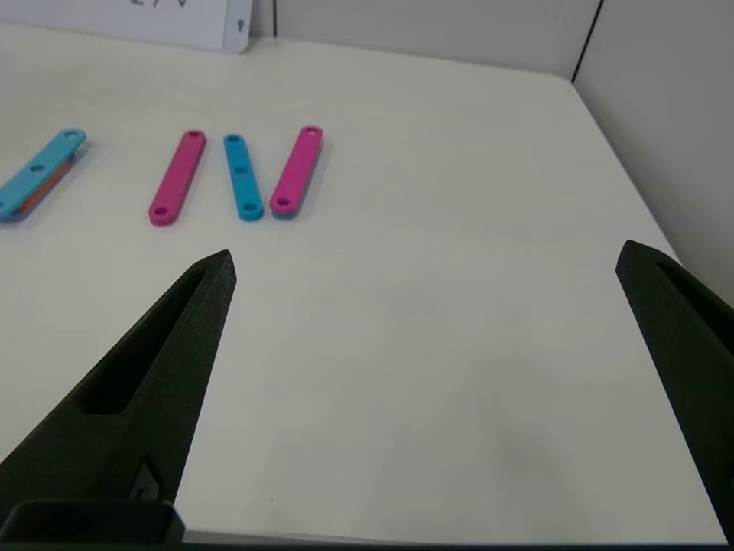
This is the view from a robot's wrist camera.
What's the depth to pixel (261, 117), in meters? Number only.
0.474
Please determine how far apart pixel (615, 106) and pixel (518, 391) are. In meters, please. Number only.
0.431
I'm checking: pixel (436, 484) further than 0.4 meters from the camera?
no
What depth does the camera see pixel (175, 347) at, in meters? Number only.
0.093
